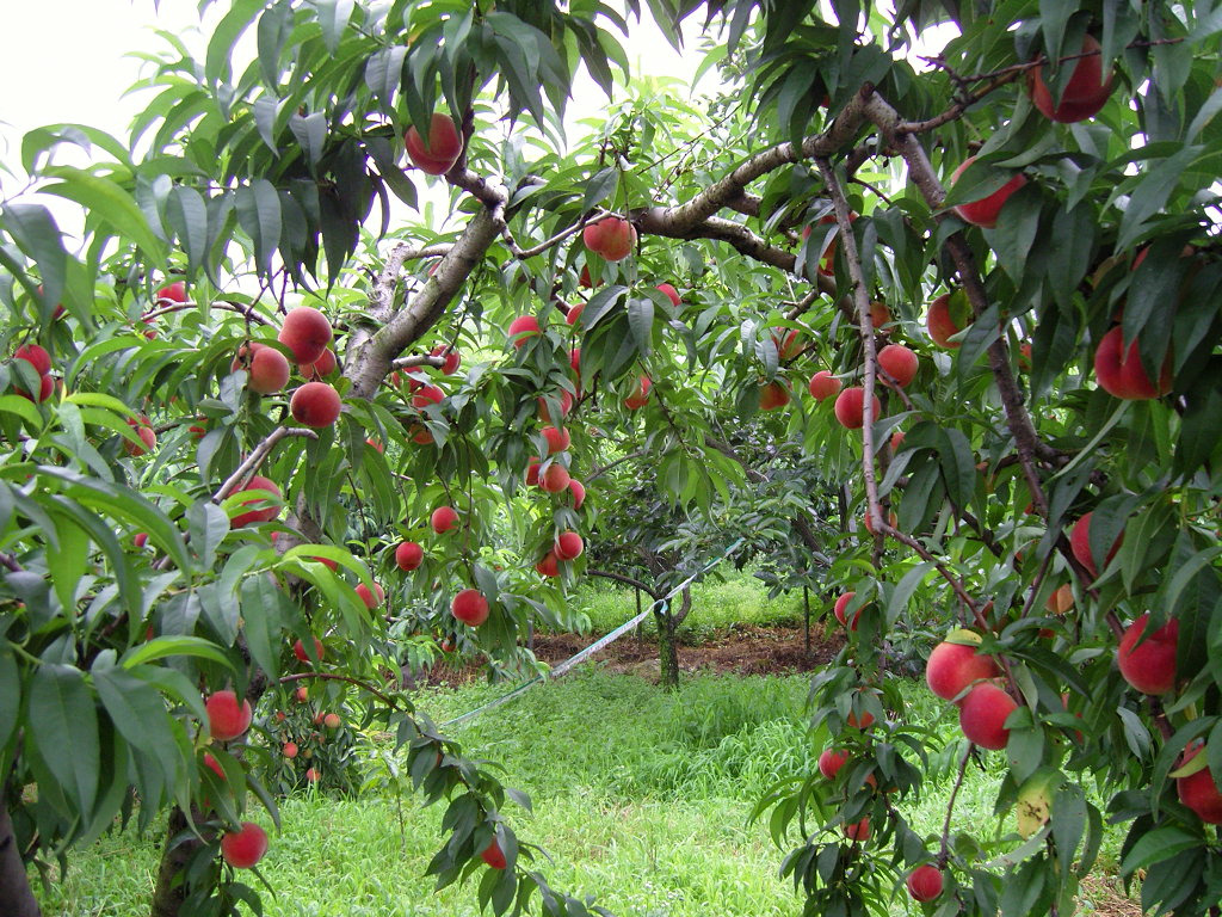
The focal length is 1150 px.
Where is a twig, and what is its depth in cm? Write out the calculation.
Location: (870, 385)
Edge pixels: (819, 157), (983, 626)
Span in the image = sqrt((983 - 819)**2 + (626 - 157)**2) = 497 px
Actual span ~ 60.2 cm
Distance = focal length * actual span / span in the image = 1150 * 60.2 / 497 = 139.3 cm
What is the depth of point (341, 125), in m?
1.41
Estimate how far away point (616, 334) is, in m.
1.51
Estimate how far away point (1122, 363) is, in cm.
129.3
